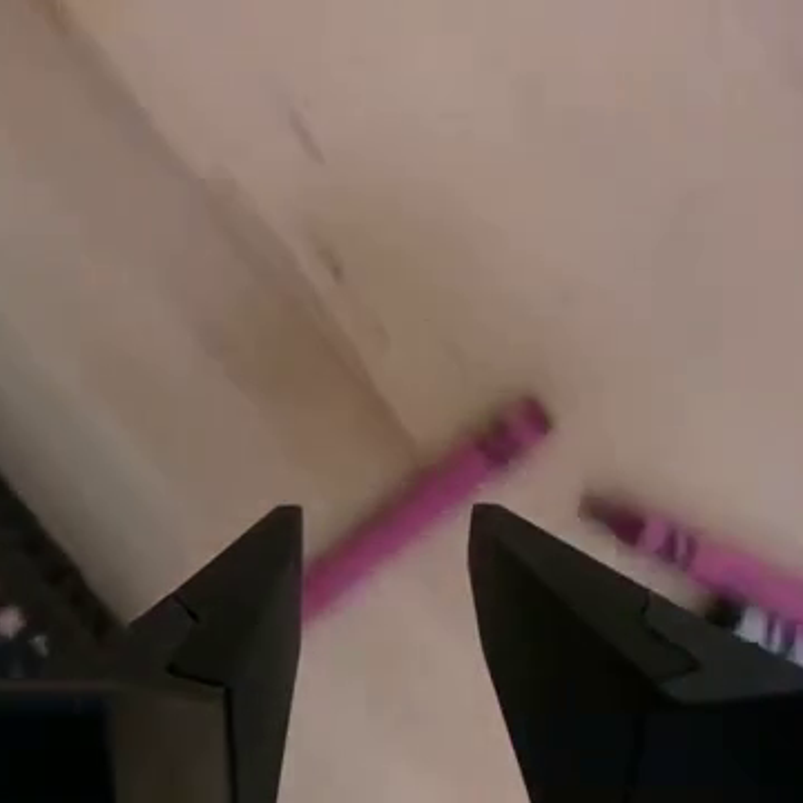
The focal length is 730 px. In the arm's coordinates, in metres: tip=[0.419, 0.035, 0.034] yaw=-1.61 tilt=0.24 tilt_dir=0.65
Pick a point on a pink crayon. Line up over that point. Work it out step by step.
Pink crayon: at (442, 489)
Where the gripper would land: (408, 465)
Error right in the image ≈ 0.007 m
Error up in the image ≈ -0.004 m
Image right, in the arm's axes = (cos(yaw), sin(yaw)) = (cos(-1.61), sin(-1.61)) = (-0.039, -0.999)
Image up, in the arm's axes = (-sin(yaw), cos(yaw)) = (0.999, -0.039)
Move = error right × image right + error up × image up = 0.007 × (-0.039, -0.999) + (-0.004) × (0.999, -0.039) = (-0.004, -0.007) m
New position = tip + move = (0.419, 0.035) + (-0.004, -0.007) = (0.415, 0.028) m
Distance to move = √((-0.004)² + (-0.007)²) = 0.008 m
Already lined up (within 0.02 m)? 0.008 < 0.02, so yes
